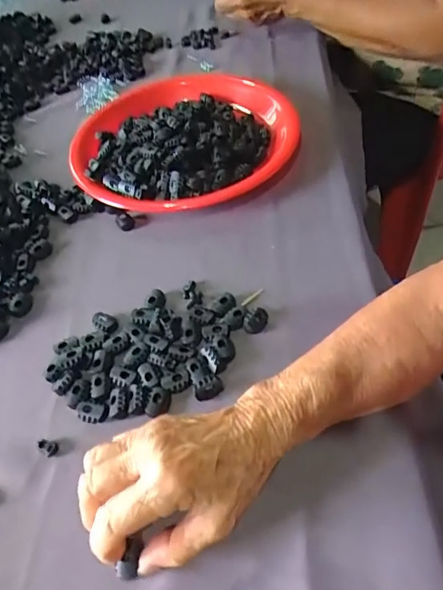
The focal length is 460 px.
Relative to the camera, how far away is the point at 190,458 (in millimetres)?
259

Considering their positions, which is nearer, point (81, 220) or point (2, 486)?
point (2, 486)

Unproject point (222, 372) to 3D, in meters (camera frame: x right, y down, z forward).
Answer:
(0.001, 0.060, 0.362)

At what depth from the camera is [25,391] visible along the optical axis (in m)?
0.368

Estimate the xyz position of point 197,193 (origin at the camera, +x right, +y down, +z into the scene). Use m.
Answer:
(-0.024, -0.102, 0.466)

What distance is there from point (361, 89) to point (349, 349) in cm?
52.8

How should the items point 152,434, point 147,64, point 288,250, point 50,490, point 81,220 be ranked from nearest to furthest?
point 152,434 → point 50,490 → point 288,250 → point 81,220 → point 147,64

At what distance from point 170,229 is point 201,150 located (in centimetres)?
9.5

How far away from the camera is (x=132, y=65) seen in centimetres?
67.1

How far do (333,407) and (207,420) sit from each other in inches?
3.20

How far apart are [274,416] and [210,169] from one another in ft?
0.937

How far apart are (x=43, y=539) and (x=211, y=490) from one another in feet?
0.427

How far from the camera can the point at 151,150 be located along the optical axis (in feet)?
1.582

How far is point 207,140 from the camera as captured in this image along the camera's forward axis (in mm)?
487

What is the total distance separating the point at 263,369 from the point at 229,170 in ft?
0.744

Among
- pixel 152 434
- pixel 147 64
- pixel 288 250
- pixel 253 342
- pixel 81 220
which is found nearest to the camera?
pixel 152 434

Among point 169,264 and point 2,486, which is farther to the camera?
point 169,264

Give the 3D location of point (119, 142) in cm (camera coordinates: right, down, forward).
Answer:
(-11.6, -17.3, 52.6)

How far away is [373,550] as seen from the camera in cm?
28.0

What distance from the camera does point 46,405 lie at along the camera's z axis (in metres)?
0.357

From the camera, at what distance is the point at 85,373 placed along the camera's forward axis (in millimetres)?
369

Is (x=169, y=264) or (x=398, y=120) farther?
(x=398, y=120)

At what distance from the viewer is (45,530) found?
0.308m
